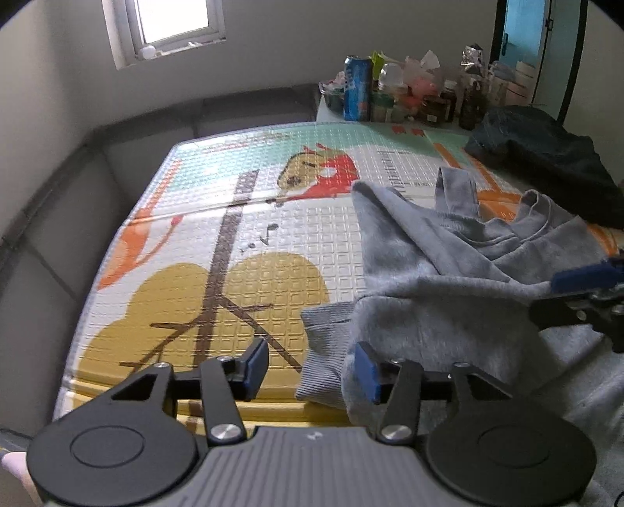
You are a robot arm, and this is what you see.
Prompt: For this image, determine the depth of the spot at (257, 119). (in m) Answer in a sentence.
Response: It's roughly 1.228 m from the lens.

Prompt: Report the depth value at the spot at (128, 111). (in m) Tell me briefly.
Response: 1.095 m, roughly.

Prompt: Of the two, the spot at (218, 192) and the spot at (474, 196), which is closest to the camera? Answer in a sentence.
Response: It's the spot at (474, 196).

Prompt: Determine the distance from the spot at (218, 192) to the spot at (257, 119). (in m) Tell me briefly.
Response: Around 0.984 m.

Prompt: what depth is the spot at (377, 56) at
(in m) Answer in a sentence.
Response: I'd say 0.610 m.

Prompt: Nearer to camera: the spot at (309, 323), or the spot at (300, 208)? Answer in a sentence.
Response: It looks like the spot at (309, 323) is nearer.

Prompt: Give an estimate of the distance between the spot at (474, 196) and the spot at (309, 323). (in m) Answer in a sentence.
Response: They're about 0.300 m apart.

